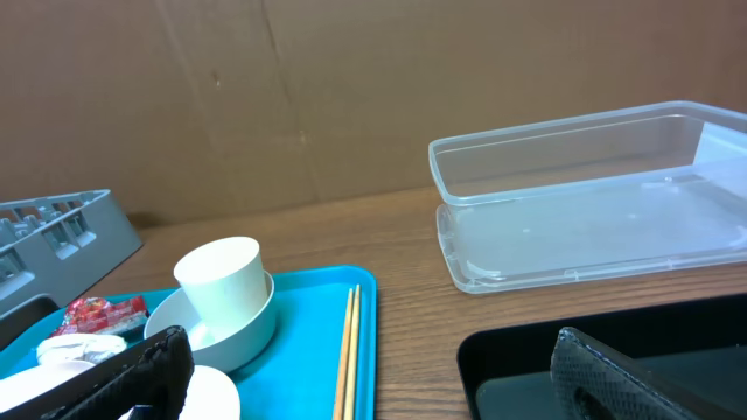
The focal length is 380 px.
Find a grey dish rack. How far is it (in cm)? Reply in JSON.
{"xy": [68, 237], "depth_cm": 51.7}
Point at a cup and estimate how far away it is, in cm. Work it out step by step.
Location: (218, 272)
Endpoints: (192, 304), (260, 263)
Size in the image = √((260 - 192)² + (304 - 263)²) = 79 px
Real size ≈ 6.8 cm
Distance from the camera = focal length × real size / size in the image = 380 × 6.8 / 79 = 32.7 cm
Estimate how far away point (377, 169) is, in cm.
62.3
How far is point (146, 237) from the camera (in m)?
0.67
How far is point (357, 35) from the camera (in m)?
0.53
